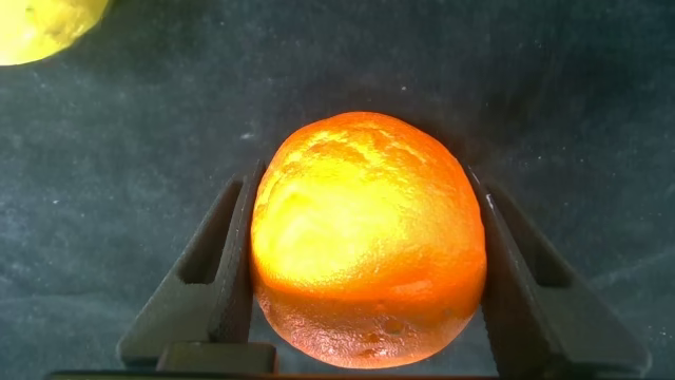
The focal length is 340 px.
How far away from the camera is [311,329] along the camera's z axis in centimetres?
9.0

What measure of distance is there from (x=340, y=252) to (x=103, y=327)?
0.187m

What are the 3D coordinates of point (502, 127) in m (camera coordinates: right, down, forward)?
(0.060, -0.024, 0.122)

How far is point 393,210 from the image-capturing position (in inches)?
3.27

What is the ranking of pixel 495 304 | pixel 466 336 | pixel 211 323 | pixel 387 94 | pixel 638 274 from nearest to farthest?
pixel 211 323 < pixel 495 304 < pixel 387 94 < pixel 638 274 < pixel 466 336

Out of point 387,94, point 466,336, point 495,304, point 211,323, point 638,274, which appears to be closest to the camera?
point 211,323

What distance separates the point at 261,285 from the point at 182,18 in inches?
3.35

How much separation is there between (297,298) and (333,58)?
0.075 metres

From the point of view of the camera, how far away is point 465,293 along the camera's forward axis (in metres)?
0.089

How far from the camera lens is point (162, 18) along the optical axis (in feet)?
0.348

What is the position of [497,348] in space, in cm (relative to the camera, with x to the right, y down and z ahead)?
(4.4, 4.2, 9.2)

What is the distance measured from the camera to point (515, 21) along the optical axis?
10.3 cm

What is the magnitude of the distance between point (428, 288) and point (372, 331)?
1.8 centimetres

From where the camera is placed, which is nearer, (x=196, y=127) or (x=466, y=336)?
(x=196, y=127)

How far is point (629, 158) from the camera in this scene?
0.127 meters

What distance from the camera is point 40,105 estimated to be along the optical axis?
0.123 m

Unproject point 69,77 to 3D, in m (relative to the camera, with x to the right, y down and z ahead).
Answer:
(-0.092, -0.040, 0.117)

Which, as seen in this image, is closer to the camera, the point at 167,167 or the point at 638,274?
the point at 167,167

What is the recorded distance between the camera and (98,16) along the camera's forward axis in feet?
0.299

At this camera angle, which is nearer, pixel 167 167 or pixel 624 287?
pixel 167 167

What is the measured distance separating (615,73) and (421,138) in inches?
2.83

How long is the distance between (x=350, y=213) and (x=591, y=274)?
145mm

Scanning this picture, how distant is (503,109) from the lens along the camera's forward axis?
0.118m
